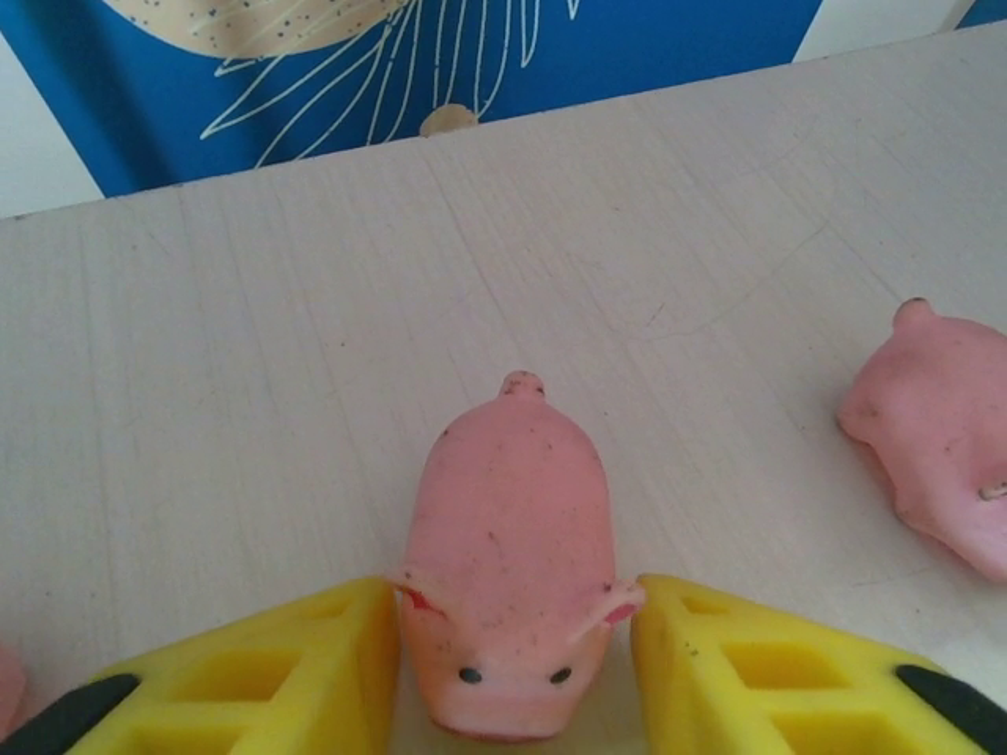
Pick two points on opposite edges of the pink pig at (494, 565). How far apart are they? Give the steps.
True span ≈ 3.1 cm
Endpoints: (403, 595), (613, 528)
Span in pixels = √((613 - 403)² + (595 - 528)²) = 220 px
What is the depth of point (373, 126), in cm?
34.1
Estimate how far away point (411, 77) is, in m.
0.32
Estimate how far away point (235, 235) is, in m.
0.14
